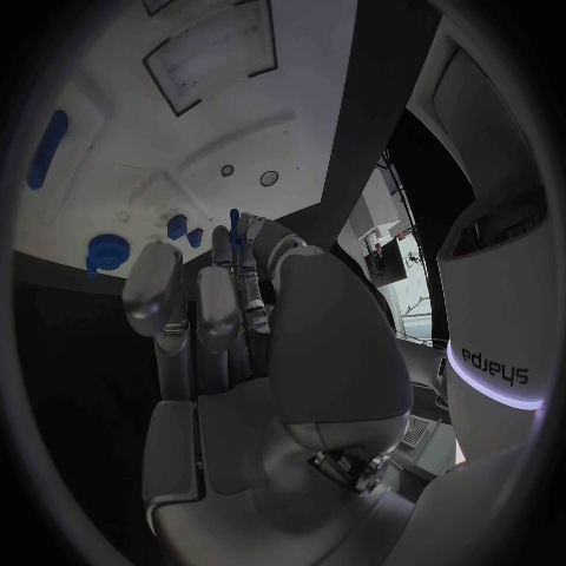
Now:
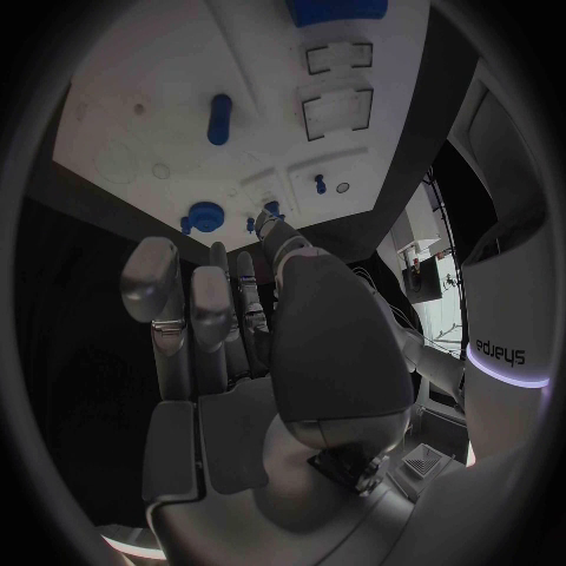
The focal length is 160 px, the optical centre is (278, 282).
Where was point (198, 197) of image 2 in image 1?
[92, 232]
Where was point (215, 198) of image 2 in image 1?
[109, 229]
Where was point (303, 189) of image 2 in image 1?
[210, 190]
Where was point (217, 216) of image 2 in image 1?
[119, 249]
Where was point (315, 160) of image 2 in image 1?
[212, 147]
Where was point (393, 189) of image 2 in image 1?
[343, 171]
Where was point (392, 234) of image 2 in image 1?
[351, 222]
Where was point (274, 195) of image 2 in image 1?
[173, 207]
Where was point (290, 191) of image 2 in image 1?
[195, 197]
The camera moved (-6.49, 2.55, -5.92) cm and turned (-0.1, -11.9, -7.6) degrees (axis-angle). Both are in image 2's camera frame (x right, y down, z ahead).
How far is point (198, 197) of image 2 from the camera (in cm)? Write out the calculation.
Match in image 1: (92, 232)
Lens distortion: too large to triangulate
Estimated depth ≈ 19.8 cm
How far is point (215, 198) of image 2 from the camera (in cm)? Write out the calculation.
Match in image 1: (109, 229)
Lens distortion: too large to triangulate
Estimated depth ≈ 21.0 cm
